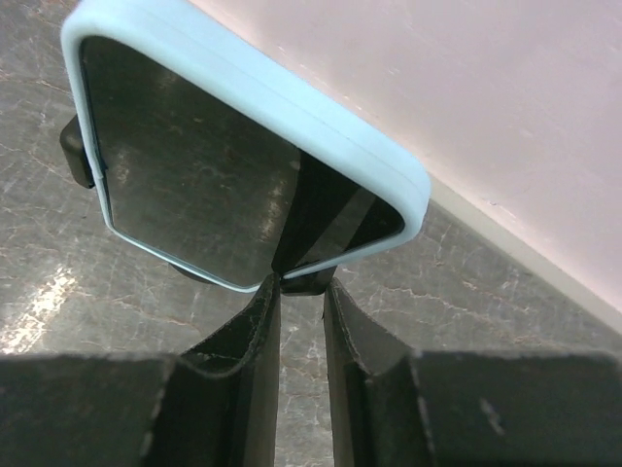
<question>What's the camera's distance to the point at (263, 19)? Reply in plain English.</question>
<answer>The z-distance from the camera to the point at (263, 19) is 30.7 centimeters.</answer>
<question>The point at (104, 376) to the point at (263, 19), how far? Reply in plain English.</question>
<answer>From the point at (104, 376) to the point at (263, 19) it is 33.1 centimeters.</answer>
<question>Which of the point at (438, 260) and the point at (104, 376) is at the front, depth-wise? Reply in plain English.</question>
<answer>Out of the point at (438, 260) and the point at (104, 376), closest to the camera is the point at (104, 376).</answer>
